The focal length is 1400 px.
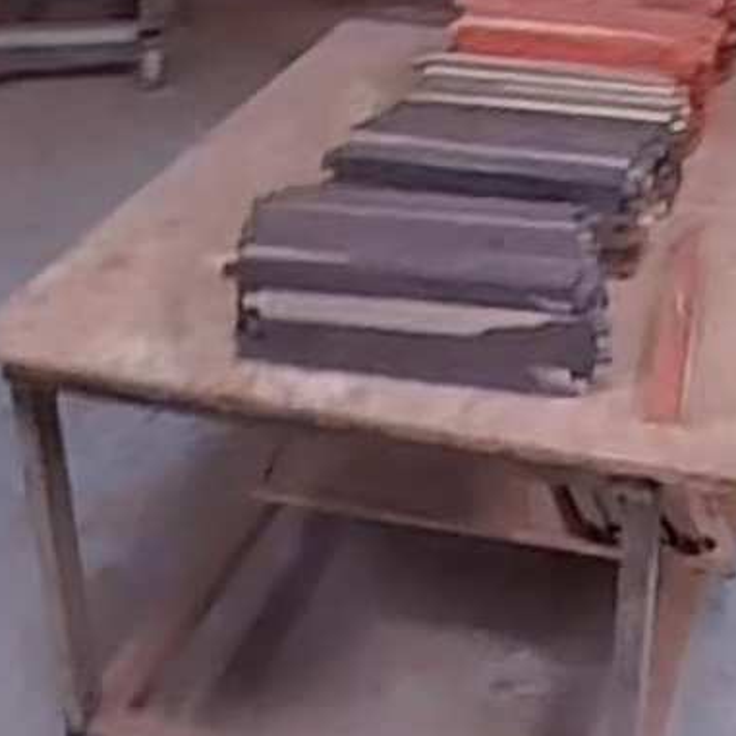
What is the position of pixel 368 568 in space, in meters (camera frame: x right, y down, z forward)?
(0.000, 0.331, 2.307)

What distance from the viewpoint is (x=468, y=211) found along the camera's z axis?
138.3cm

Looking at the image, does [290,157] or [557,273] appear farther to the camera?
[290,157]

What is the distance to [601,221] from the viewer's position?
1489 mm

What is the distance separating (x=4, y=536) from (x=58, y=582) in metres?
0.598

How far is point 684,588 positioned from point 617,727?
548mm

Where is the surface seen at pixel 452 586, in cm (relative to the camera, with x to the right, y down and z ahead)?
(13.9, 35.7, 228.9)

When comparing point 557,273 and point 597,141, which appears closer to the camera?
point 557,273

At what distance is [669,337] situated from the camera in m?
1.378

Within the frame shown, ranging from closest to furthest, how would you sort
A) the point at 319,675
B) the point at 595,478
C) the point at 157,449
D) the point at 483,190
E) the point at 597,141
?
the point at 595,478, the point at 483,190, the point at 597,141, the point at 319,675, the point at 157,449

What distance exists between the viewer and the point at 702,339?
1.407 meters

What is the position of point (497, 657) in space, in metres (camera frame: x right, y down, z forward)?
(0.194, 0.433, 2.092)

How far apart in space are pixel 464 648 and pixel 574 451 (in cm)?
91.4

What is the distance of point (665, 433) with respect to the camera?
126.8 cm

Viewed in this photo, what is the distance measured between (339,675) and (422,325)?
2.772ft

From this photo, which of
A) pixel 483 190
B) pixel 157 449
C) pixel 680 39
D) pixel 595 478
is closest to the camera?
pixel 595 478

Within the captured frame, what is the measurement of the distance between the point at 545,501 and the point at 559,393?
658 millimetres

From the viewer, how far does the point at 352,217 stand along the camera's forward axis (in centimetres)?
136.2

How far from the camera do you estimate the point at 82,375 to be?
1.420 metres

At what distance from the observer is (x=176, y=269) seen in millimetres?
1587

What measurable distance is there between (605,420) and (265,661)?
0.935 meters

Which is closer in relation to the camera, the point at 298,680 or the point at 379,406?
the point at 379,406

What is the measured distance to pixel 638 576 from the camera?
1.324 metres
